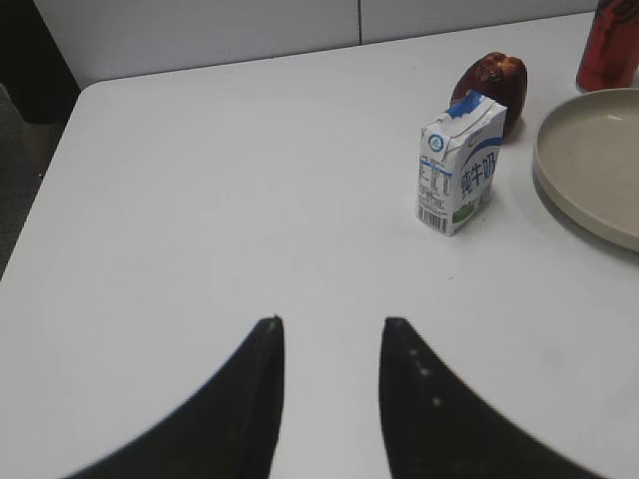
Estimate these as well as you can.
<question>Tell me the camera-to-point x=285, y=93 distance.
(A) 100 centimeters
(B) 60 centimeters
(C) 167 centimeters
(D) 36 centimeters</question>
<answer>B</answer>
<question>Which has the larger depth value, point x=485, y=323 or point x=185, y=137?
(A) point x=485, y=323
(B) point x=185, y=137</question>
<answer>B</answer>
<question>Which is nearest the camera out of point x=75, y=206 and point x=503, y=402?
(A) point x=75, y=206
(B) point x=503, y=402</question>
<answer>B</answer>
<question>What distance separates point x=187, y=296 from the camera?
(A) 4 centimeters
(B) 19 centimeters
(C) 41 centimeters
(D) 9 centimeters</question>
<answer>C</answer>
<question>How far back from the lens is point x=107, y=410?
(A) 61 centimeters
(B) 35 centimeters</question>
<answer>B</answer>
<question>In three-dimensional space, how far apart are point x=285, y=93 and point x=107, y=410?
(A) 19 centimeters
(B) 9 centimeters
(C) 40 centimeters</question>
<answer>C</answer>
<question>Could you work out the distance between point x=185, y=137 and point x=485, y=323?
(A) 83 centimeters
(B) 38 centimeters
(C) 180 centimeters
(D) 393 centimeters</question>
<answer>B</answer>
